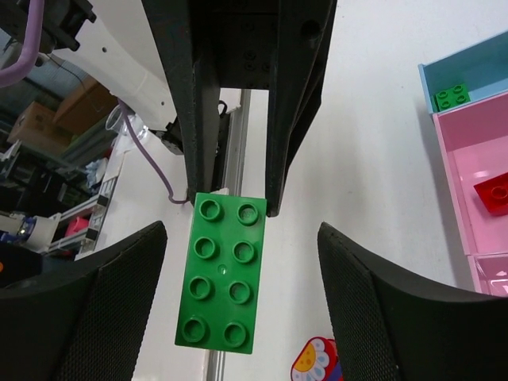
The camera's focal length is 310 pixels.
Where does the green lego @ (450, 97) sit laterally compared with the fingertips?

23.9 centimetres to the right.

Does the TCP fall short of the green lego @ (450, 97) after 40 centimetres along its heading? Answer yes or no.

no

